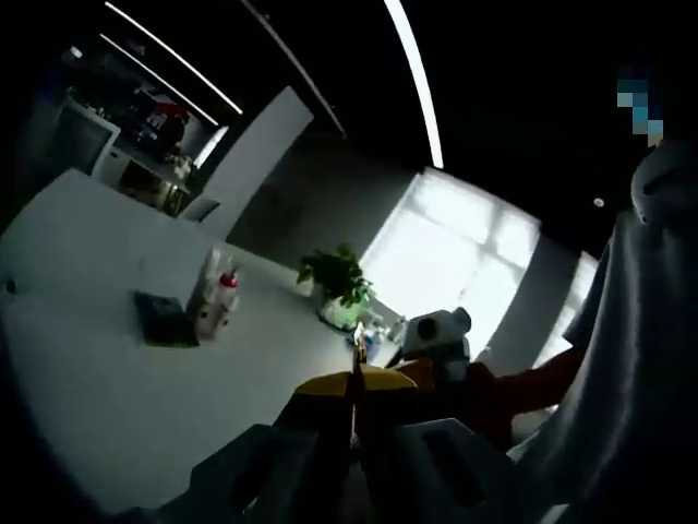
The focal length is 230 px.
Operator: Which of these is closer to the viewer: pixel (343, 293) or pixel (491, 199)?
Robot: pixel (343, 293)
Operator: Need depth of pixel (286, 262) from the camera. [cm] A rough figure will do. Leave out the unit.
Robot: 313
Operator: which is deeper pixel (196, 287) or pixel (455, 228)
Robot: pixel (455, 228)
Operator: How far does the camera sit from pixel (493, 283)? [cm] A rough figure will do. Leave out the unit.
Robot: 220
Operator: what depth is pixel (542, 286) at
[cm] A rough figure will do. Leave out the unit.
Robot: 194
